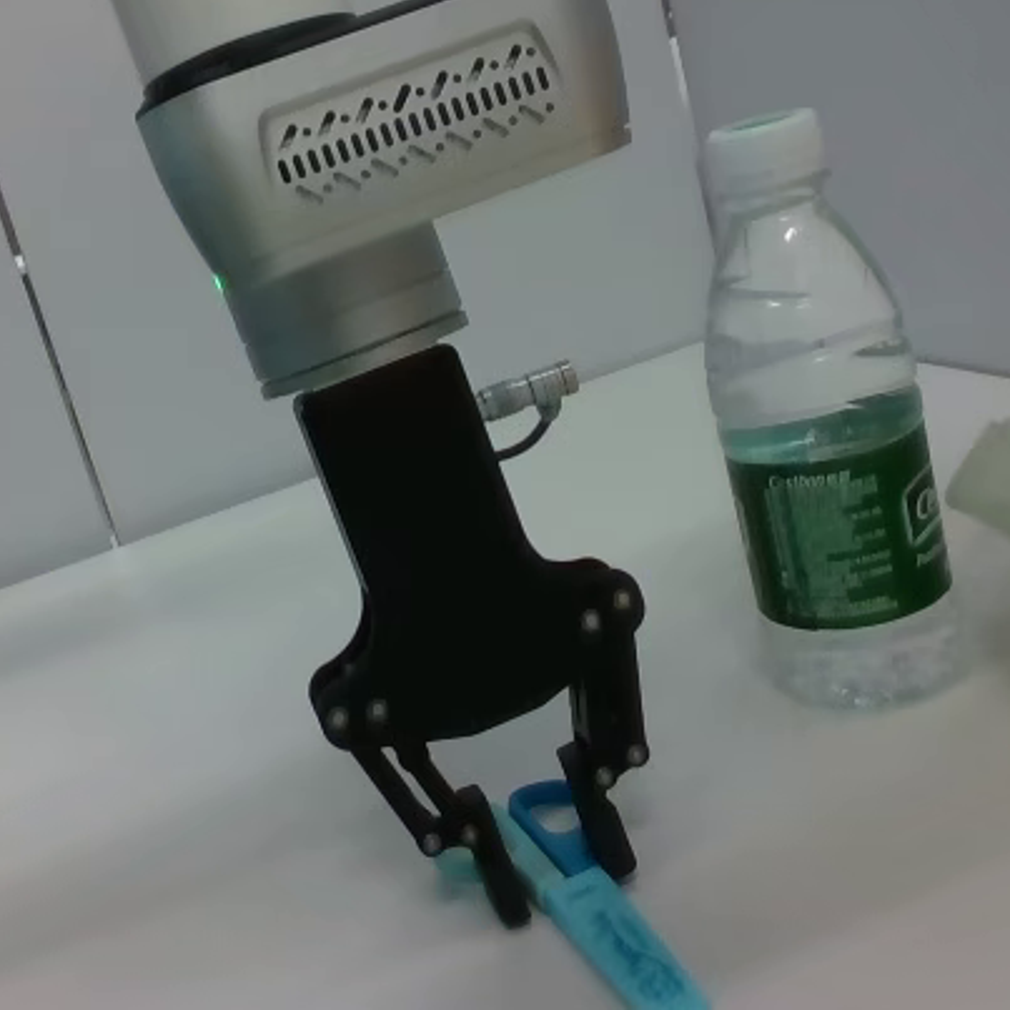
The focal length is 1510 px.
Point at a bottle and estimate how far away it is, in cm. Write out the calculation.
Position in the image: (825, 457)
Endpoints: (756, 121), (883, 704)
Size in the image = sqrt((883 - 756)^2 + (704 - 121)^2) = 597 px
Actual size ≈ 17.8 cm
Depth = focal length * actual size / size in the image = 1510 * 17.8 / 597 = 45.0 cm
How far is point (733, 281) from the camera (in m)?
0.448
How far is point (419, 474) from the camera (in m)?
0.365
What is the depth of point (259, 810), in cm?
49.9
